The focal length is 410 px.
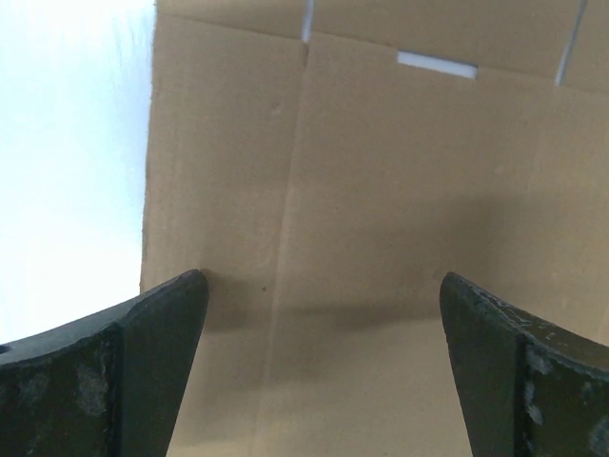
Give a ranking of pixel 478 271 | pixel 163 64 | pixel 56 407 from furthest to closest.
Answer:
1. pixel 478 271
2. pixel 163 64
3. pixel 56 407

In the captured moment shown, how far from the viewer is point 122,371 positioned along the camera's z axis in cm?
9.5

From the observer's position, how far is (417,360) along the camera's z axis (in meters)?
0.166

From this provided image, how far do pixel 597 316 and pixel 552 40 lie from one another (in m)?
0.114

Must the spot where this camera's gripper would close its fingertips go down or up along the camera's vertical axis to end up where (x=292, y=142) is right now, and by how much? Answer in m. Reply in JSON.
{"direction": "up", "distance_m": 0.048}

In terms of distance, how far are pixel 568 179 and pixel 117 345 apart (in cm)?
15.9

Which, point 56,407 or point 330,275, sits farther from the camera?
point 330,275

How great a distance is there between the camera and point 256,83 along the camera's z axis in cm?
13.8

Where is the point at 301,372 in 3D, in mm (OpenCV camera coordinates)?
(-1, 58, 165)

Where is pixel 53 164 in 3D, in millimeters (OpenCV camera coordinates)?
(-83, -21, 142)

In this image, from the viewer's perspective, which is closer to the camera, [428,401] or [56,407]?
[56,407]

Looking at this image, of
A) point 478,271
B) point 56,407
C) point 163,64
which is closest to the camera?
point 56,407

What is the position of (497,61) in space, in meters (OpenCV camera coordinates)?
(0.067, -0.058, 0.138)

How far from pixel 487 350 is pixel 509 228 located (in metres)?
0.072

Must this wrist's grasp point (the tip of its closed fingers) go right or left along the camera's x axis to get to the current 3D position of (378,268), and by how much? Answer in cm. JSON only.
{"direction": "right", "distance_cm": 2.2}

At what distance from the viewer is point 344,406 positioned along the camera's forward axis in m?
0.170

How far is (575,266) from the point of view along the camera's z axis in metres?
0.158

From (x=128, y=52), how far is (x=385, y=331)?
0.134m

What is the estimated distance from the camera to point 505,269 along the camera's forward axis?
15.7cm

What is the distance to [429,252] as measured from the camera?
0.507 ft

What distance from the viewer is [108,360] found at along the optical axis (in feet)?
0.294

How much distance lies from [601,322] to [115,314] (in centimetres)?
18.6

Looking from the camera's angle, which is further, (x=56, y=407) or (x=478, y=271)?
(x=478, y=271)

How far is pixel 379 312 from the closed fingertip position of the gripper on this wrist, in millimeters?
30

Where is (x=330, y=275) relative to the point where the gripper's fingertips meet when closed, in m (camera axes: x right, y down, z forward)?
(0.004, -0.001, 0.006)

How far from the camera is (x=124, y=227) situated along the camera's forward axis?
148 millimetres

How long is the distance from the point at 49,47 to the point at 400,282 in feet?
0.464
